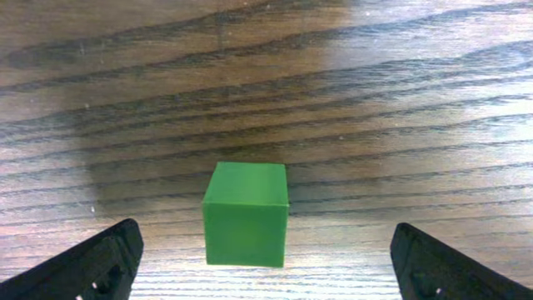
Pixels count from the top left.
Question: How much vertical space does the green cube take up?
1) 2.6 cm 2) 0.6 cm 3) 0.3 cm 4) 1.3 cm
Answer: 1) 2.6 cm

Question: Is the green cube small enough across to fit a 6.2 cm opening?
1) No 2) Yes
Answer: 2) Yes

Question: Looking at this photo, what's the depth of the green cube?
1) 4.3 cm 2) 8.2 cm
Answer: 2) 8.2 cm

